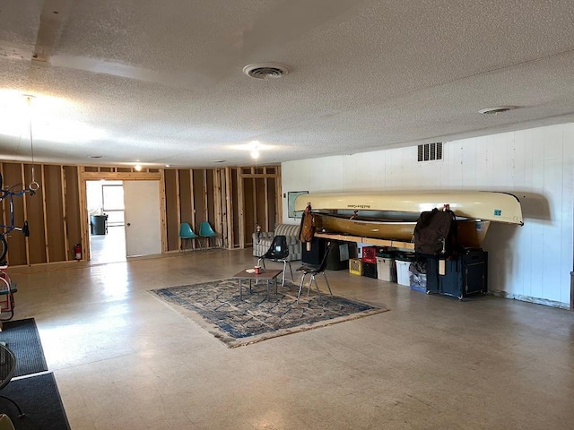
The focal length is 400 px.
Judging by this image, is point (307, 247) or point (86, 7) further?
point (307, 247)

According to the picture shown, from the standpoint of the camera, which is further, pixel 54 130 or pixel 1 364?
pixel 54 130

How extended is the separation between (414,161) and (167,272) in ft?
16.7

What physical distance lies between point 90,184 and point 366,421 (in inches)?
642

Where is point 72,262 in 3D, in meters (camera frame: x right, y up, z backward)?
(-5.03, -1.10, -9.45)

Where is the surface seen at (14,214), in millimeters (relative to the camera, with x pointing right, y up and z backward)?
(-5963, 10, -8836)

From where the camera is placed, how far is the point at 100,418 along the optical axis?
9.11 ft

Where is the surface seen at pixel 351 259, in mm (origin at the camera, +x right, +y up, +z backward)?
(1204, -834, -7574)

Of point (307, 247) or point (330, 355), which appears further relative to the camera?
point (307, 247)

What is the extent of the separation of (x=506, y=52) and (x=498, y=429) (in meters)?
2.30

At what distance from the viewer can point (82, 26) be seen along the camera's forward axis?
6.05ft

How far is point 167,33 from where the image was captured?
1961 millimetres

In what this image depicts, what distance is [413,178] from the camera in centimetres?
681

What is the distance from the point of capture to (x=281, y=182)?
1104 cm

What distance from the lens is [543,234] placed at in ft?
17.0

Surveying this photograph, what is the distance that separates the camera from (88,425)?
2.69m

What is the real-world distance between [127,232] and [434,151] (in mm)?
7572

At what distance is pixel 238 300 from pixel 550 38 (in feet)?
15.1

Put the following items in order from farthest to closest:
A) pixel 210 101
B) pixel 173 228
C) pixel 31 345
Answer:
pixel 173 228, pixel 31 345, pixel 210 101

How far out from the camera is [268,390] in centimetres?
312

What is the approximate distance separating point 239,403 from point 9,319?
3724 millimetres

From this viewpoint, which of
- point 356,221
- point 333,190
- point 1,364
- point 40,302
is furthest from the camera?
point 333,190

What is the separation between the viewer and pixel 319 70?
2604 millimetres
